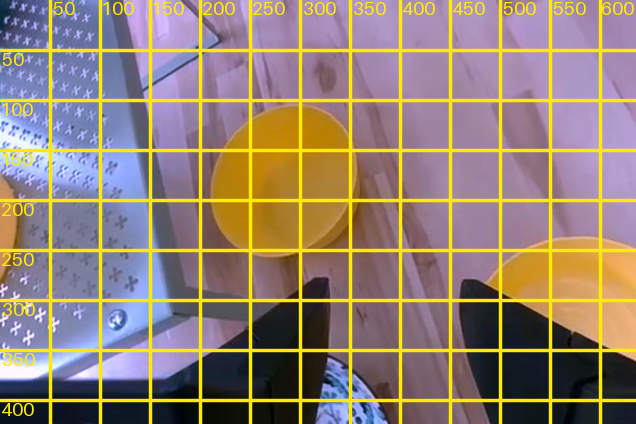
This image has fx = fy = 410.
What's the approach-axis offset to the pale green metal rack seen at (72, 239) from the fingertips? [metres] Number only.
0.088

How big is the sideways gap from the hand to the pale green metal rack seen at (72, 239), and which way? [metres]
left 0.155

